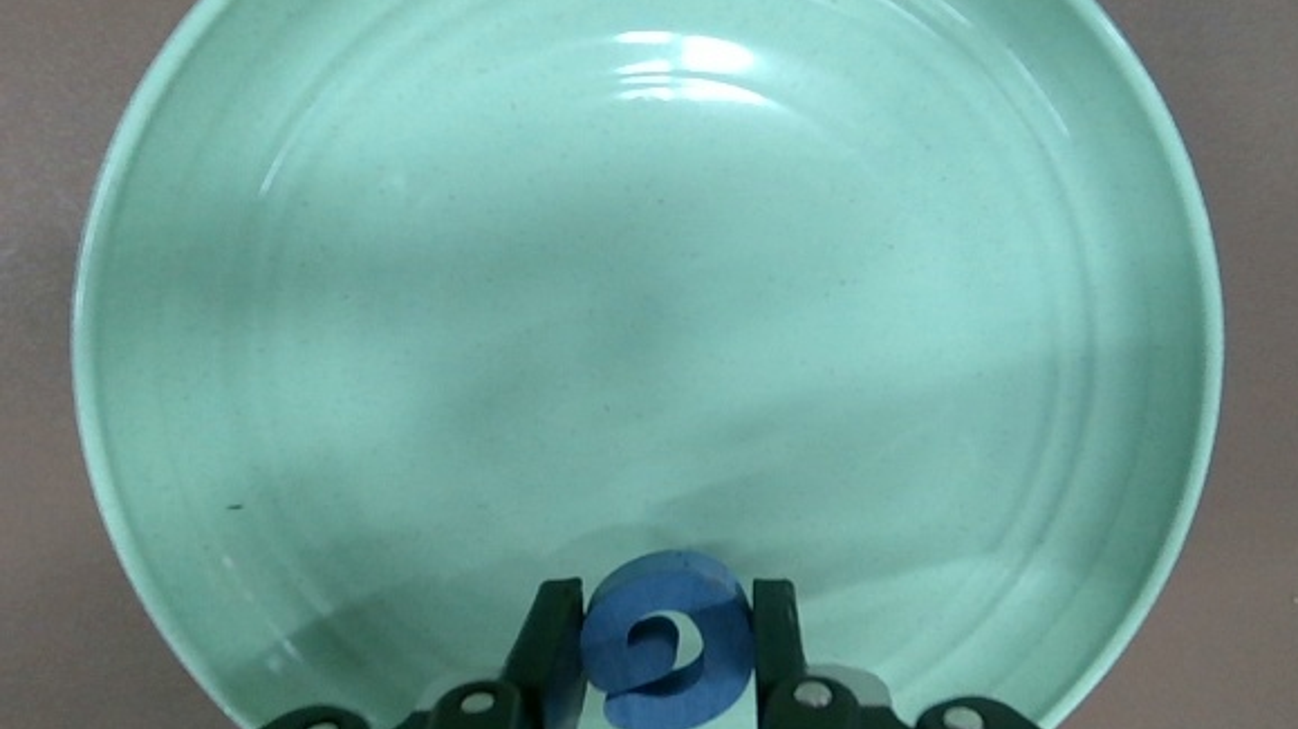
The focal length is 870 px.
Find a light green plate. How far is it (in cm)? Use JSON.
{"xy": [653, 173], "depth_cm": 16.1}
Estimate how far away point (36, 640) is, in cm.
18.4
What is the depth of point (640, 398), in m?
0.172
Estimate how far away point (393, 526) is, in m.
0.174
